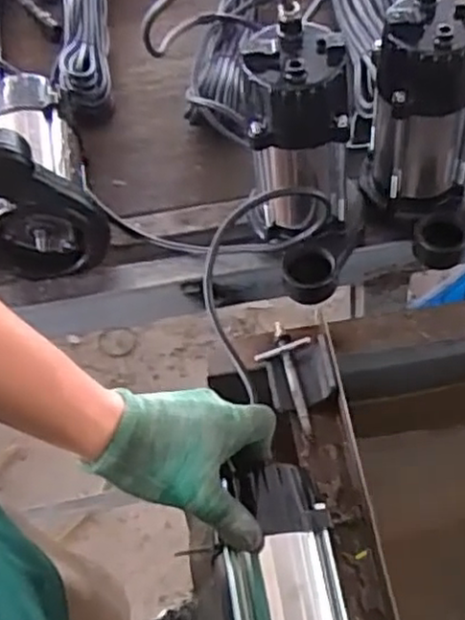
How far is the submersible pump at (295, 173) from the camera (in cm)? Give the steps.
Edge pixels: (291, 4), (310, 304)
True size ~ 27.5 cm
Size in pixels = sqrt((310 - 291)**2 + (304 - 4)**2) = 301 px
Focal length ~ 690 px
Distance from the camera = focal length * true size / size in pixels = 690 * 27.5 / 301 = 63.0 cm
